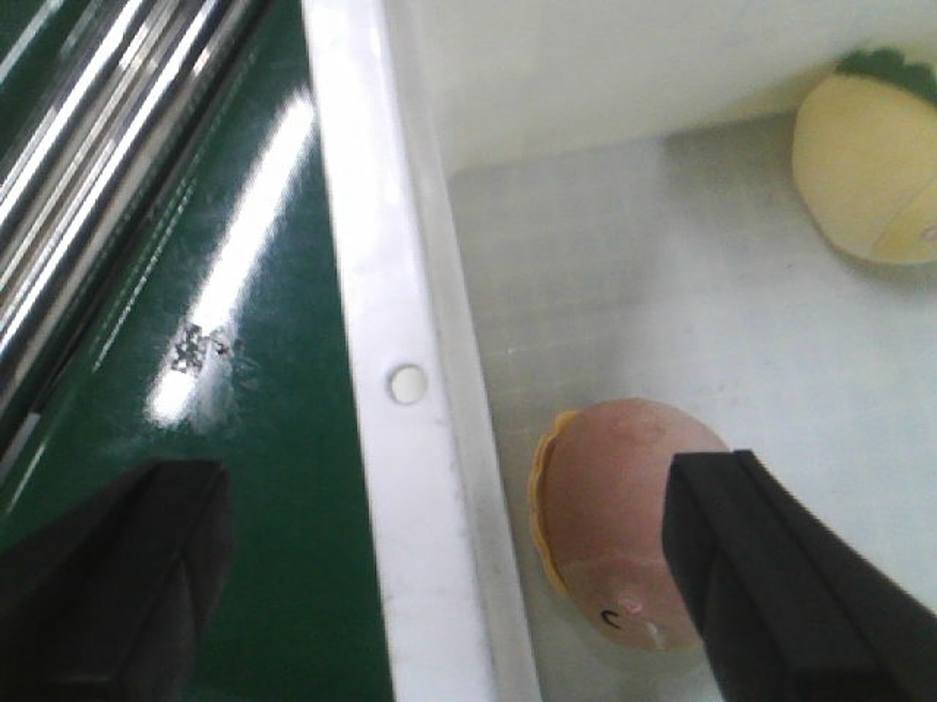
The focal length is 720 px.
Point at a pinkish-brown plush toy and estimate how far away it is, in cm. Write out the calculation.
Pixel: (615, 512)
Edges: (603, 633), (637, 397)
Apparent size = sqrt((637 - 603)^2 + (633 - 397)^2) = 238 px
Physical size: about 8.1 cm
Distance = focal length * physical size / apparent size = 720 * 8.1 / 238 = 24.5 cm
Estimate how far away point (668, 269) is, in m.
0.34
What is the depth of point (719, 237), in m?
0.34
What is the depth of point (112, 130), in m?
0.38
